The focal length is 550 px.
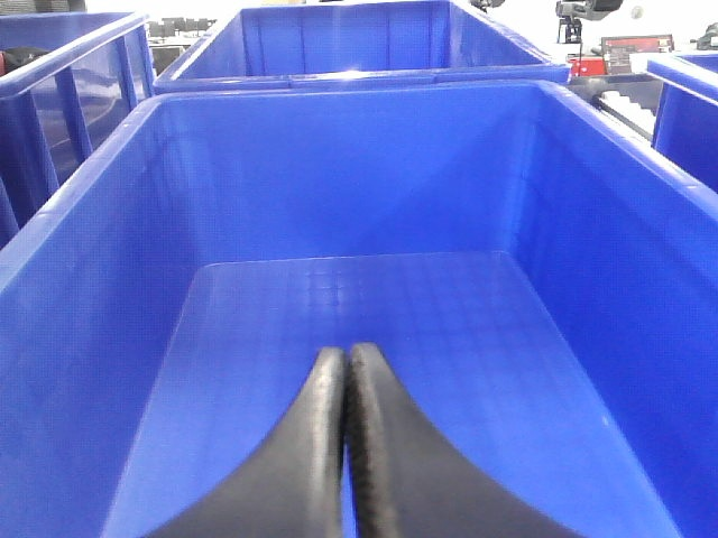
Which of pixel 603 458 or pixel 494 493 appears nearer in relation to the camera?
pixel 494 493

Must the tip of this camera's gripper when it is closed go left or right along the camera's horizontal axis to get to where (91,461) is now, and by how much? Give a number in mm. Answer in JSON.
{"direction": "left", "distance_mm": 134}

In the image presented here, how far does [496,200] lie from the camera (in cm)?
50.2

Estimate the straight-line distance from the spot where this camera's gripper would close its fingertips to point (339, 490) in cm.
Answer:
4.2

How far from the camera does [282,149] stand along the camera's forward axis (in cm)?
47.4

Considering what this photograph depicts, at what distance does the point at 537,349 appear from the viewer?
0.410m

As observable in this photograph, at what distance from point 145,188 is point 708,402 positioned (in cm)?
36.3

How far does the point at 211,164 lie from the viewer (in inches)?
18.88

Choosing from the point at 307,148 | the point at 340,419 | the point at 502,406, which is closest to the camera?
the point at 340,419

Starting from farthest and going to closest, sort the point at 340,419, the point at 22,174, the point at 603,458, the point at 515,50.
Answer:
the point at 515,50 > the point at 22,174 > the point at 603,458 > the point at 340,419

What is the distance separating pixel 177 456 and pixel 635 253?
0.295 metres

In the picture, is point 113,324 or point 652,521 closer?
point 652,521

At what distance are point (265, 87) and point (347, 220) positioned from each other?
137mm

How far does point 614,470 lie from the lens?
0.320 meters

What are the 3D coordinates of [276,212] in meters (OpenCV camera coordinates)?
(-0.064, -0.029, 0.506)

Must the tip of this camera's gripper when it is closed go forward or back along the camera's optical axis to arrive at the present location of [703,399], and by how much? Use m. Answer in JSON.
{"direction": "forward", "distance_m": 0.148}

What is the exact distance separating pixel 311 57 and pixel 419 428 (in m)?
0.889

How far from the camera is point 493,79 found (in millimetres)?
466

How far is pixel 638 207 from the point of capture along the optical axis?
1.035 ft

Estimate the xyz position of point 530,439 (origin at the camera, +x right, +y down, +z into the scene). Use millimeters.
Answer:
(113, 121, 343)

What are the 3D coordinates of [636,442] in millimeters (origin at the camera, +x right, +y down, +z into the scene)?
(169, 115, 325)

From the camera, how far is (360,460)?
0.331 feet

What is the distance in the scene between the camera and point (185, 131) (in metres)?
0.462

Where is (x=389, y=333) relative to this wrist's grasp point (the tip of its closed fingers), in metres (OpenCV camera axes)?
(0.034, 0.040, 0.315)

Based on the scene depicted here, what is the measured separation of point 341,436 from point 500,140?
415 millimetres

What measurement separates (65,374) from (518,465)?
254 mm

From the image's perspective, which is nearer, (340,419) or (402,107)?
(340,419)
